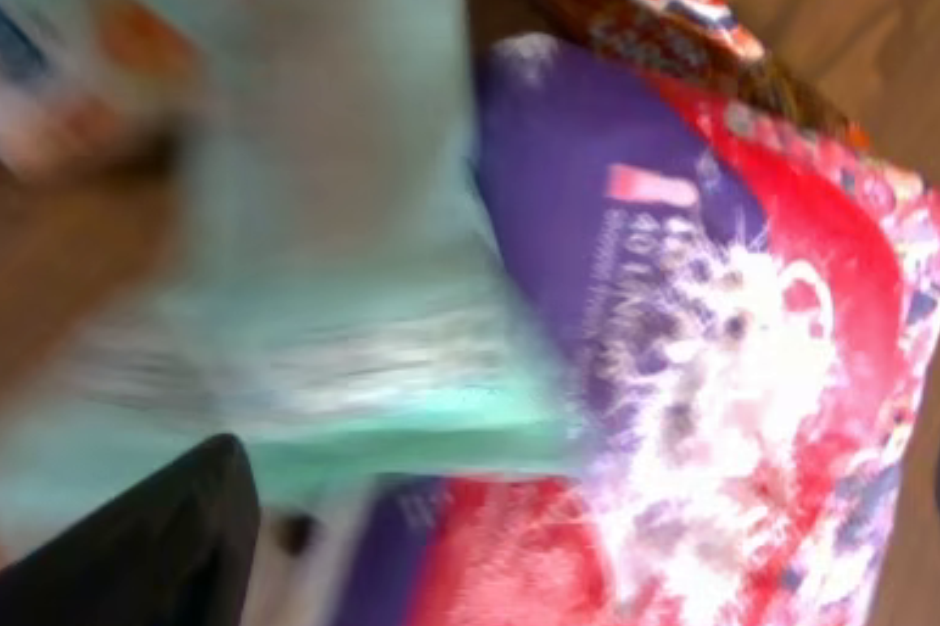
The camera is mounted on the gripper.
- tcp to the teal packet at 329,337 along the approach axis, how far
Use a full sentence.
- The forward distance from the fingertips along the gripper's pointing direction to the teal packet at 329,337 is 1.6 inches.
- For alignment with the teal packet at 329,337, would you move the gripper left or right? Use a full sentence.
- Relative to the end effector, the teal packet at 329,337 falls on the left.
